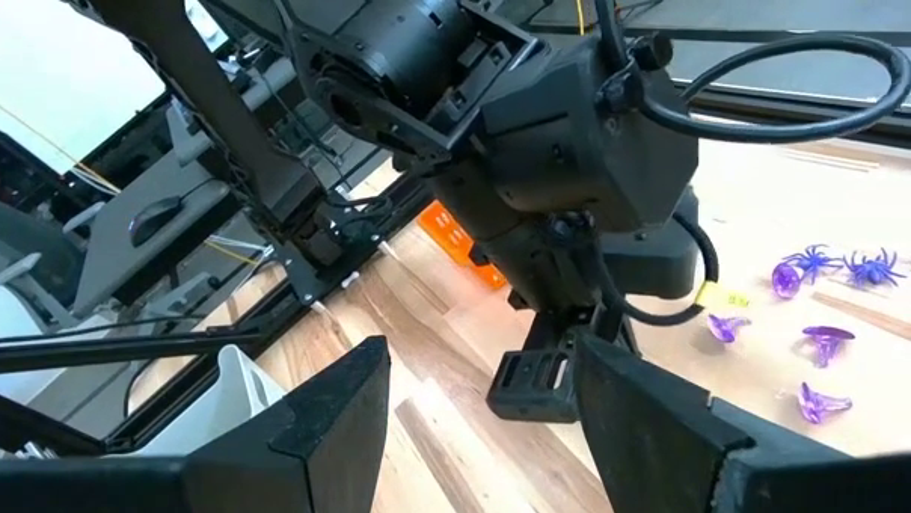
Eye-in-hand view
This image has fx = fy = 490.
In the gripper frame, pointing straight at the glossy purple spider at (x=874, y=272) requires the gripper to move down.
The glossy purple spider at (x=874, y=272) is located 32.1 centimetres from the end effector's fingertips.
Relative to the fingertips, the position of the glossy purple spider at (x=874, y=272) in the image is higher.
